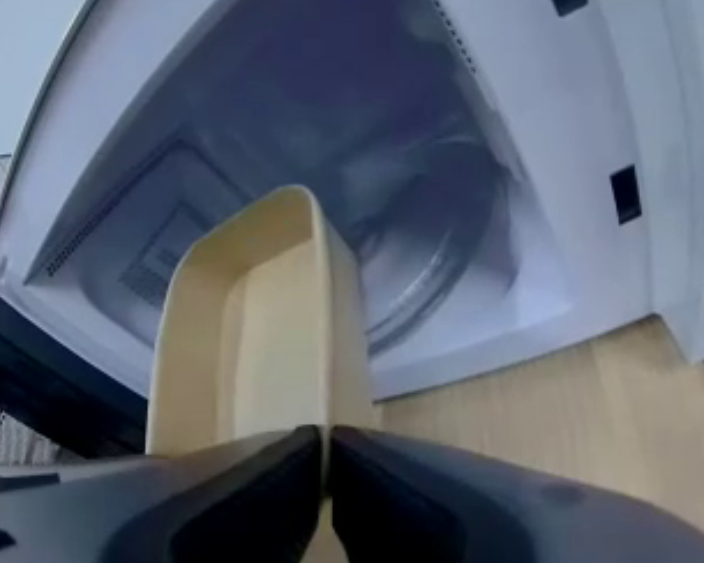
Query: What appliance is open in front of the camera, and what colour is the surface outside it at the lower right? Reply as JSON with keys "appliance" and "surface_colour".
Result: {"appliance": "microwave", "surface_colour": "light tan"}
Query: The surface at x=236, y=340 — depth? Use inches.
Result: 7.6 inches
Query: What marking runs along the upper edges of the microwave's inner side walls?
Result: Rows of small dark holes
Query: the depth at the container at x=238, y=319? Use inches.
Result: 7.8 inches
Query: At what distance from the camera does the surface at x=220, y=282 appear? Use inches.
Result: 8.2 inches
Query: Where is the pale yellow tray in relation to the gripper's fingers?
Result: The tray's edge is held between the gripper's two fingers.
